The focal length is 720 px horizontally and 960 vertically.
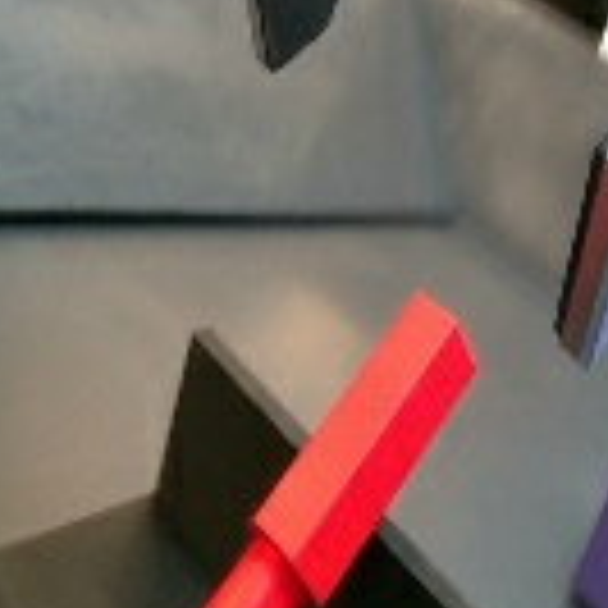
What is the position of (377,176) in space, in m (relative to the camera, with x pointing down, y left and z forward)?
(-0.071, -0.055, 0.527)

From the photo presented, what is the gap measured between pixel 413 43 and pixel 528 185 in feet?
0.45

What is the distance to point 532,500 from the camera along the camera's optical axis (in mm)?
304

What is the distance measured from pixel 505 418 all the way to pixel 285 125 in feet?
0.66

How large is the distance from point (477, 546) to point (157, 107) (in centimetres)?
23.9

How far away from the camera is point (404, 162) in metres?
0.56

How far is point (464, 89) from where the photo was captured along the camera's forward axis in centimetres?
61.2

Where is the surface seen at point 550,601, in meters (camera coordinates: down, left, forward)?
(0.083, -0.091, 0.255)

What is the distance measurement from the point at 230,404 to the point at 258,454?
1.3cm

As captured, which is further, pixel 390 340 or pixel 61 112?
pixel 61 112

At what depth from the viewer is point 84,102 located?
1.169 feet

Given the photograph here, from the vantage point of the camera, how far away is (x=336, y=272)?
422 mm

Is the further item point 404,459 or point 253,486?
point 253,486

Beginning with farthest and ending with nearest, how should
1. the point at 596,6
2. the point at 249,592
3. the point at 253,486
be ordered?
the point at 596,6 > the point at 253,486 > the point at 249,592

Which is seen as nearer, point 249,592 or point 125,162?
point 249,592

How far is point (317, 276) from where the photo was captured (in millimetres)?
407

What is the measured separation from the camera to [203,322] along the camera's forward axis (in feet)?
1.05

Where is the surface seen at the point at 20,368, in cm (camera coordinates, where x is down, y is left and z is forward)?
(1.6, 9.4, 25.1)

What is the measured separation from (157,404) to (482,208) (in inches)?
15.95

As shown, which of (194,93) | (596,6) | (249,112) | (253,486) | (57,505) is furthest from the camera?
(596,6)

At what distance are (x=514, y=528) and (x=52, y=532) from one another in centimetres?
17.8

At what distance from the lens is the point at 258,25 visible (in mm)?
161

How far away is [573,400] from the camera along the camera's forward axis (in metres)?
0.41
